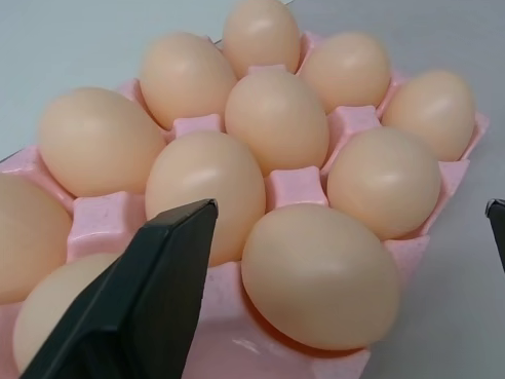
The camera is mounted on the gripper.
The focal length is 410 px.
[request] Tell me the width of the egg near [319, 276] in the real world. Give it in cm.
[reply] Roughly 4.7 cm.
[request] From where this photo was taken, how far away is the egg near [319, 276] in cm?
[reply] Roughly 10.3 cm.
